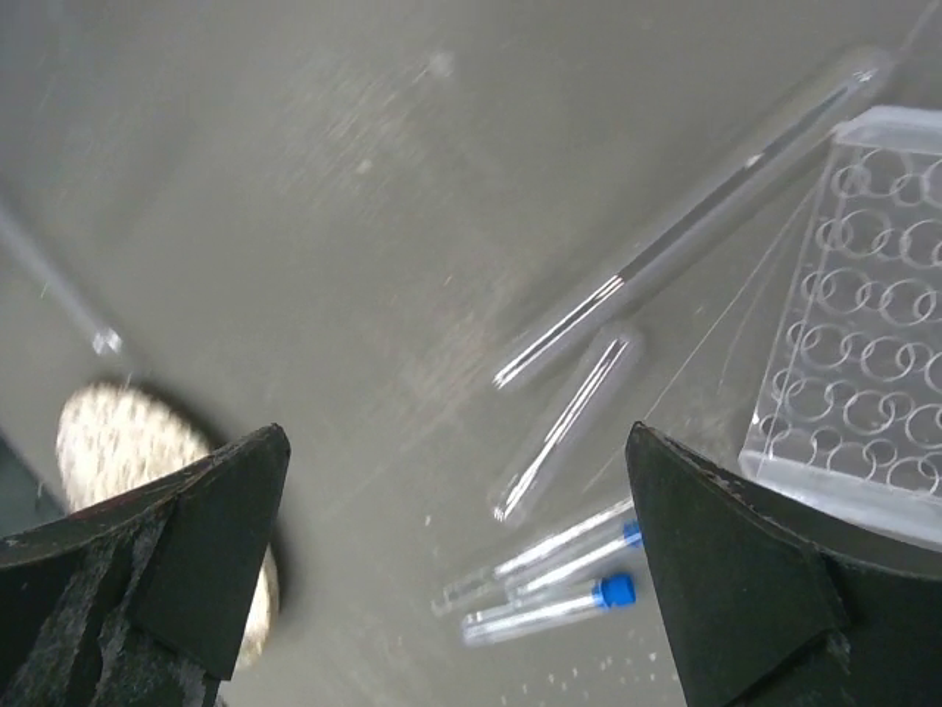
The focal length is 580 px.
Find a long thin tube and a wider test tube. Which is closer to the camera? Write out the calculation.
Long thin tube: at (770, 155), depth ≈ 21.3 cm
Wider test tube: at (615, 349), depth ≈ 24.3 cm
Depths: 21.3 < 24.3
Closer: long thin tube
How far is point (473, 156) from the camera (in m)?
0.243
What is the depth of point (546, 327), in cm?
24.9
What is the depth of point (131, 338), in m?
0.309
